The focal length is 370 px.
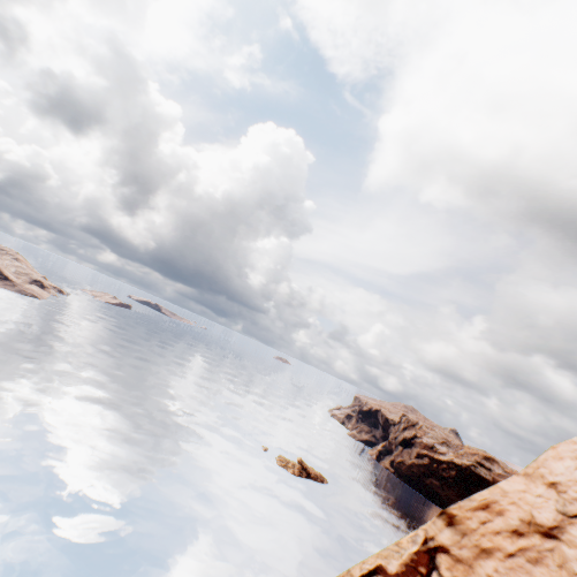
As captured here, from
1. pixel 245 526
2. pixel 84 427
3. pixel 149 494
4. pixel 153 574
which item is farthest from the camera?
pixel 84 427

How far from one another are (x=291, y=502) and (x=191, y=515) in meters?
20.2

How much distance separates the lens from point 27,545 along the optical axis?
92.2ft

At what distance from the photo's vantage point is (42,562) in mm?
27373

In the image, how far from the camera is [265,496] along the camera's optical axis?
5530 centimetres

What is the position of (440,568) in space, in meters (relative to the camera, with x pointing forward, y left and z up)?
(44.09, -16.13, -30.29)

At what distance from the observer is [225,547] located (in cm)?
3967

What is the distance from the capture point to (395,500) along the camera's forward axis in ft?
272

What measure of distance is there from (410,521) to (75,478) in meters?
61.8

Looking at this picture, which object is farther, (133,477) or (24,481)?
(133,477)

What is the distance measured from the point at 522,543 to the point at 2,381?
2626 inches

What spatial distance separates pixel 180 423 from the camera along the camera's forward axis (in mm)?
68014

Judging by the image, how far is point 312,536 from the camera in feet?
167

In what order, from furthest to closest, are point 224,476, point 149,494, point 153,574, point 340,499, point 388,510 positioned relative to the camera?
point 388,510 → point 340,499 → point 224,476 → point 149,494 → point 153,574

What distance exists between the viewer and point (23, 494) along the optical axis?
32747 millimetres

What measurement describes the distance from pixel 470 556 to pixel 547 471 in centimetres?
1271

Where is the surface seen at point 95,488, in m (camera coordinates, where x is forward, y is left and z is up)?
(38.41, 20.39, -20.75)

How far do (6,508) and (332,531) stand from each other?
41.2m

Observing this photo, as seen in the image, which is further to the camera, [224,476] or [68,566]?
[224,476]

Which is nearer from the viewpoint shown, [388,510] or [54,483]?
[54,483]

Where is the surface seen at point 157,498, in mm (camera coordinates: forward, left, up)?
(42208, 15089, -23459)

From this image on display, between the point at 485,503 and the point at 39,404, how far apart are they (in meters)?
57.6
